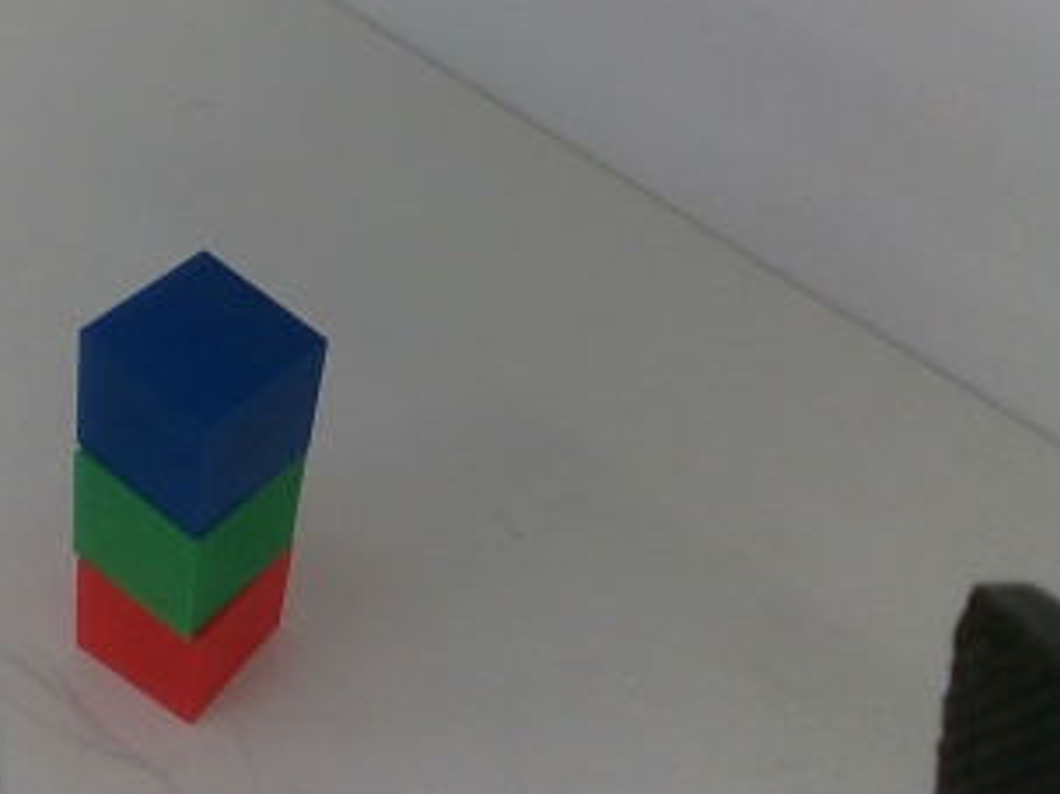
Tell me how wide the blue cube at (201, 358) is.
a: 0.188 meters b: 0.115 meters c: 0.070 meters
c: 0.070 meters

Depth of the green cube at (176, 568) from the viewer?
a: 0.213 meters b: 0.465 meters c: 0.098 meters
b: 0.465 meters

